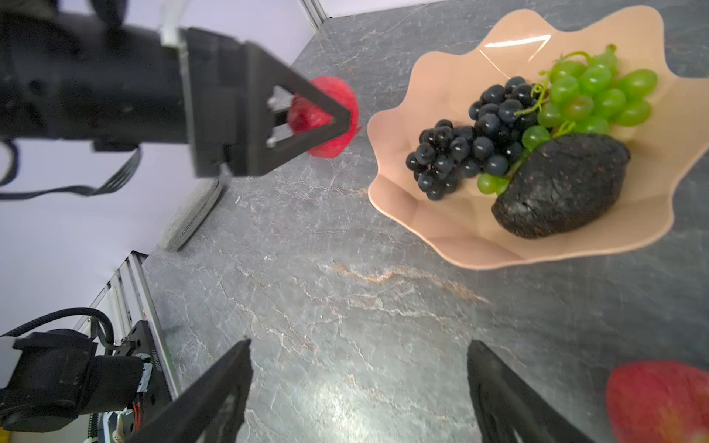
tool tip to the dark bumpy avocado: 16.0 cm
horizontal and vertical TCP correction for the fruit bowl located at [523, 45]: 17.4 cm to the right / 11.7 cm up
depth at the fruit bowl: 25.5 cm
